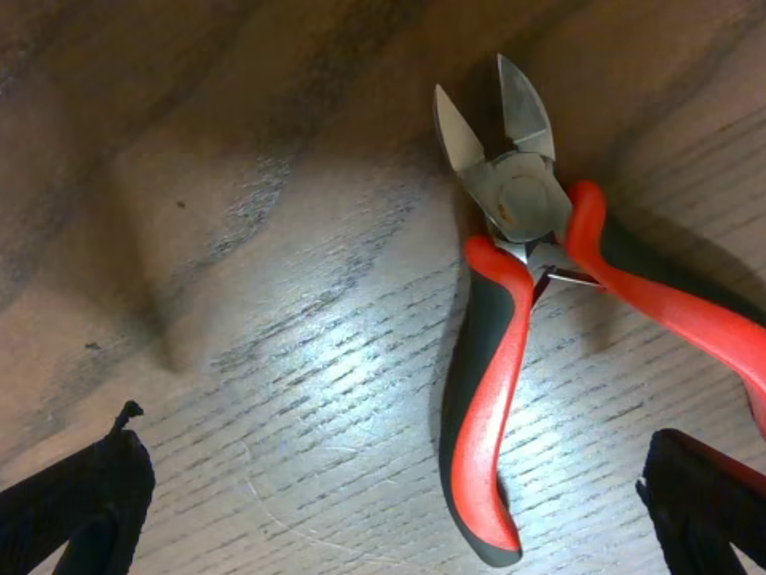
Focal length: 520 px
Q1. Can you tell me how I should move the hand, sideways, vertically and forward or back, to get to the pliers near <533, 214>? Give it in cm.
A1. right: 2.3cm, up: 4.6cm, forward: 1.1cm

